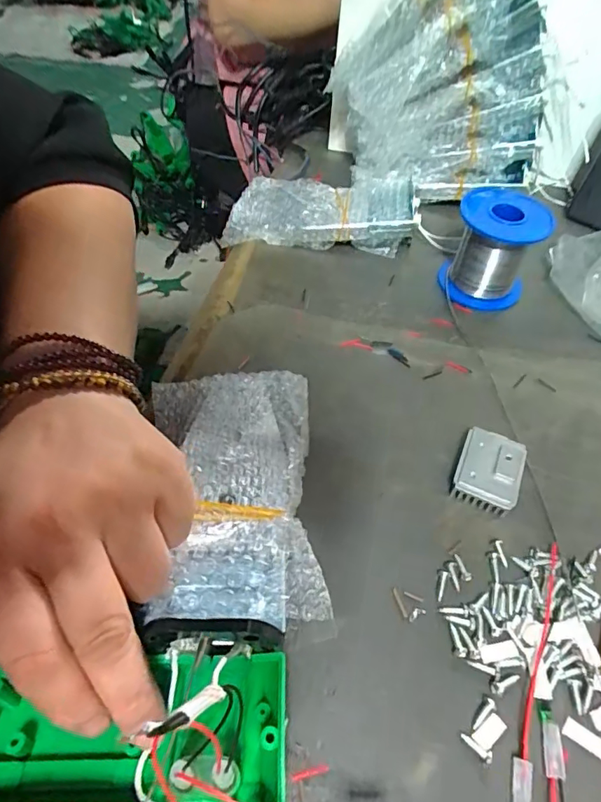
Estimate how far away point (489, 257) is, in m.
0.333
